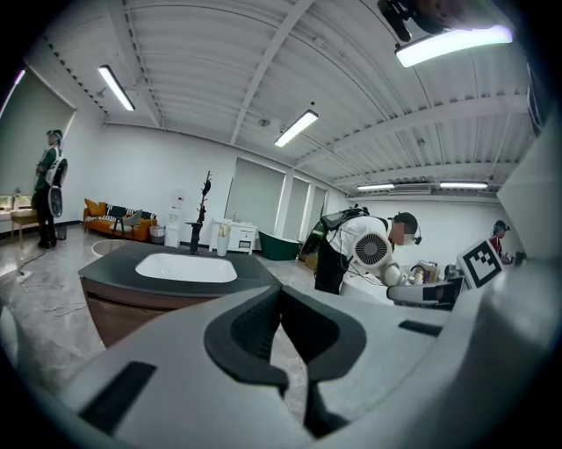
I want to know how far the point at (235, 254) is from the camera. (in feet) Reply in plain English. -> The point at (235, 254) sits about 2.8ft away.
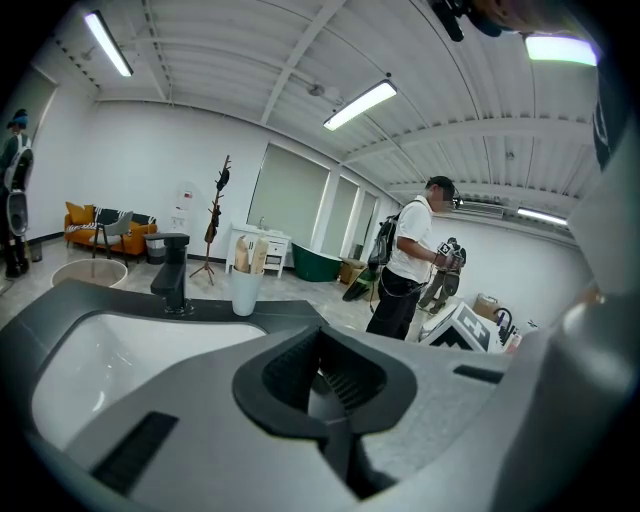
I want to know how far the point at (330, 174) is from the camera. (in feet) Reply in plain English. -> The point at (330, 174) sits about 11.1ft away.
